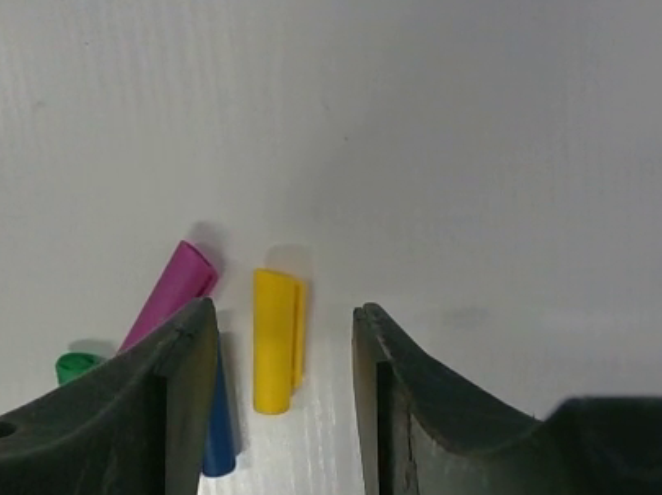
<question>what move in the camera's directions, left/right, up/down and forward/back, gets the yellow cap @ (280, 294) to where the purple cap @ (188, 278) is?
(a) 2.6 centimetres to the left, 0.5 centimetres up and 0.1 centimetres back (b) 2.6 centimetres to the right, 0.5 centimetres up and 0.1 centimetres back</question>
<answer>a</answer>
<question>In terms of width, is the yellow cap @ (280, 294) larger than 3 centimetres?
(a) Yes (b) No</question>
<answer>b</answer>
